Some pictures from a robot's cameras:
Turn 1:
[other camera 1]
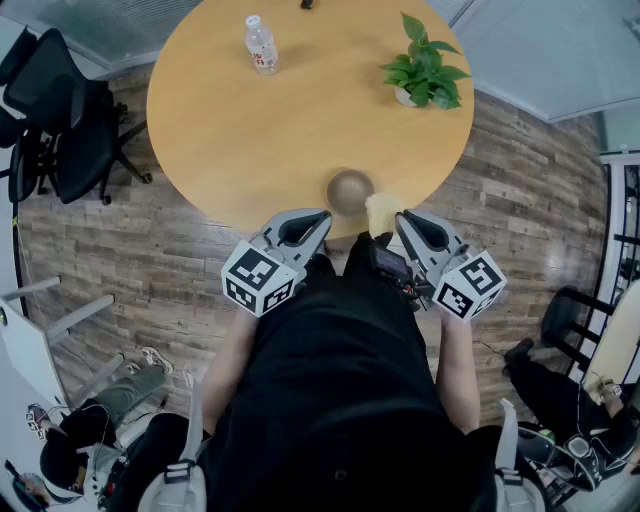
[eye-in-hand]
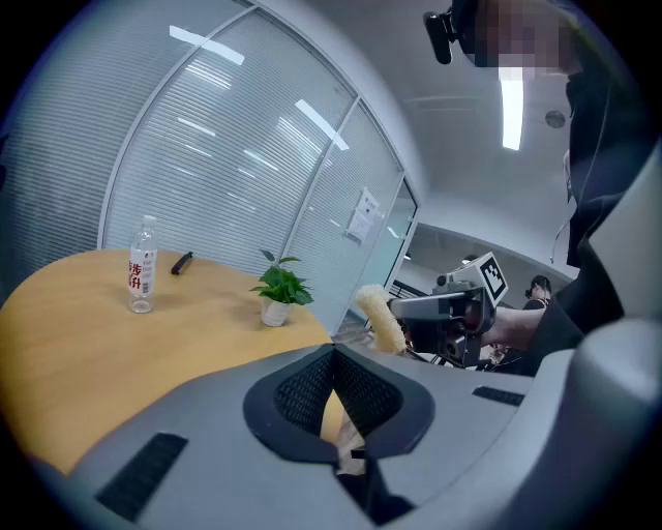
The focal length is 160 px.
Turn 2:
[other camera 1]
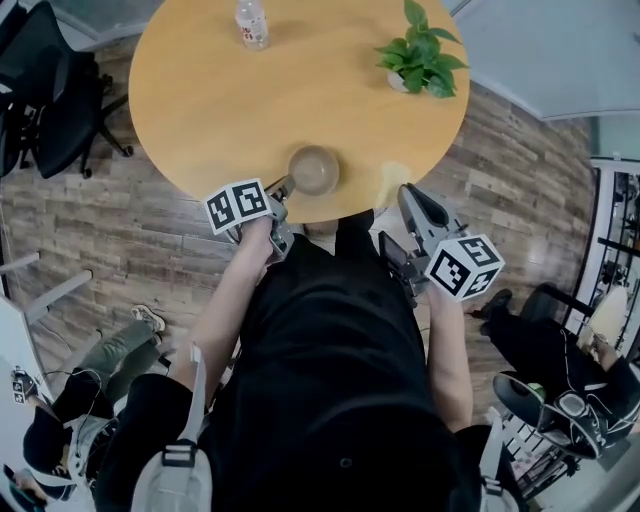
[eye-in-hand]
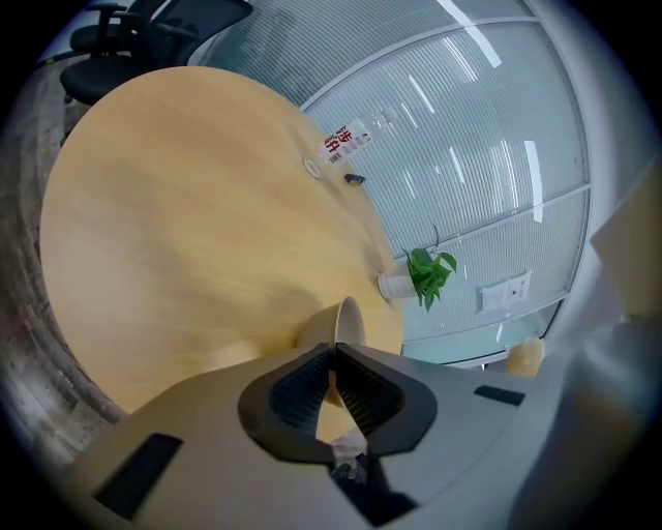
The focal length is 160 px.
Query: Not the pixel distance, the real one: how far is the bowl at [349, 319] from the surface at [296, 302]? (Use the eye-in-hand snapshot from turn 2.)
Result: 0.2 ft
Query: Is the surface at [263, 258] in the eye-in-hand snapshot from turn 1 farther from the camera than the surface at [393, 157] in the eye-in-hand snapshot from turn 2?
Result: yep
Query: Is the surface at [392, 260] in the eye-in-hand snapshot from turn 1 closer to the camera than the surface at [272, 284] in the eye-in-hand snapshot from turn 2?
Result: nope
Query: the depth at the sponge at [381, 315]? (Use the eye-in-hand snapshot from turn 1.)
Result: 0.5 ft
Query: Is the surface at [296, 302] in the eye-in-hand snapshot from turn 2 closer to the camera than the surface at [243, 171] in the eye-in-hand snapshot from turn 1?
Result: yep
